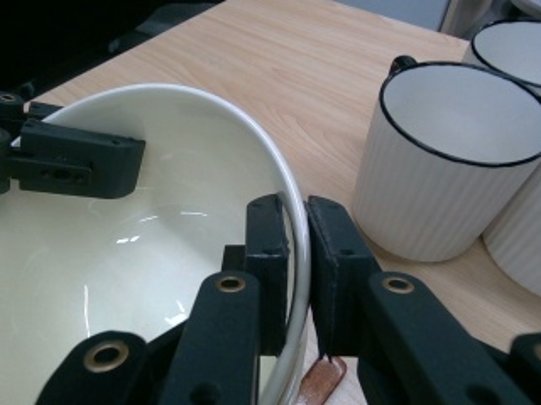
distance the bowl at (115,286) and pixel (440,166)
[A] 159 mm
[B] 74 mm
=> A
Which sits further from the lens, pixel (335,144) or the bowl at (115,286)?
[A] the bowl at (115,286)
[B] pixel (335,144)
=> B
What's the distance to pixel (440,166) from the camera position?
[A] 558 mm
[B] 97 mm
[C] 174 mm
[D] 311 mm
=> C
